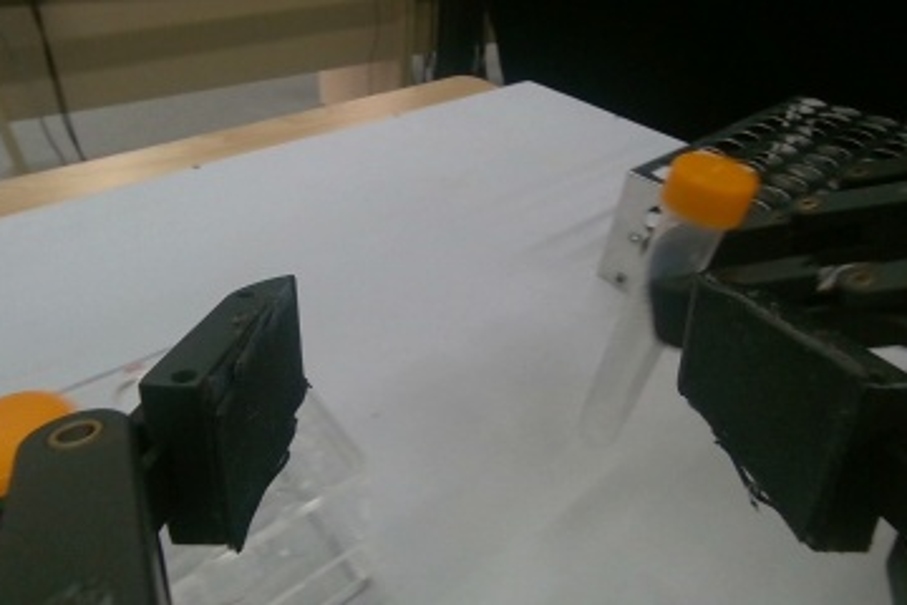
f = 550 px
Edge to edge, how wide is the orange cap at (711, 185)? Tell me briefly. -> Somewhere near 0.8 in.
